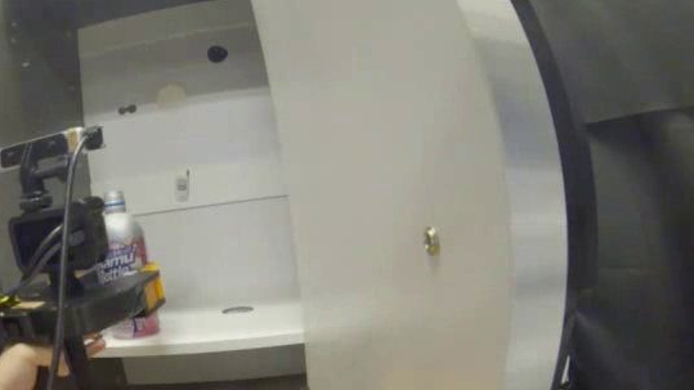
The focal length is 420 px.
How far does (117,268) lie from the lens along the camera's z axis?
439 millimetres

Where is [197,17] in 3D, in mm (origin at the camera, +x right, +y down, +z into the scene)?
(-254, -398, 699)

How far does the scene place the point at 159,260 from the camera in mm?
659

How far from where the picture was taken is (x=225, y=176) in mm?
691

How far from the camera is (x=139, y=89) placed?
67.1 centimetres

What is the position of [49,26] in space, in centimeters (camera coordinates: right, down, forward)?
(-48.3, -37.0, 54.1)

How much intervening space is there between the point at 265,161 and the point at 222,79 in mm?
191

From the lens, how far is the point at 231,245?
2.249ft

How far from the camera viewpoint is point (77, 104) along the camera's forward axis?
63.0cm

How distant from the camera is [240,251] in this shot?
0.69m

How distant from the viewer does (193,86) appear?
2.264 feet

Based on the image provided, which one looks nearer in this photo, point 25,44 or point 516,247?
point 516,247

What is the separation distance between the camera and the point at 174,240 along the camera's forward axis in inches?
26.25

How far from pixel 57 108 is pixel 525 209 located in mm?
716

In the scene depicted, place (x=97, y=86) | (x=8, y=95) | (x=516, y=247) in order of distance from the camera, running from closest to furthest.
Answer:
(x=516, y=247) → (x=8, y=95) → (x=97, y=86)

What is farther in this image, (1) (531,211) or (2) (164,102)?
(2) (164,102)

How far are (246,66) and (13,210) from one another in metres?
0.49

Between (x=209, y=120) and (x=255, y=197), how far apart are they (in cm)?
17.6

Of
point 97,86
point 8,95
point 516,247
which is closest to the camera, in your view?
point 516,247

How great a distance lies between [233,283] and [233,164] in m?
0.24

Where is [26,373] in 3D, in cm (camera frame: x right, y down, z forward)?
(-21.6, 14.2, 19.9)

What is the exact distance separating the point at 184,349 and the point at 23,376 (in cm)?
23.3

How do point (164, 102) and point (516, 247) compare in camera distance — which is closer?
point (516, 247)
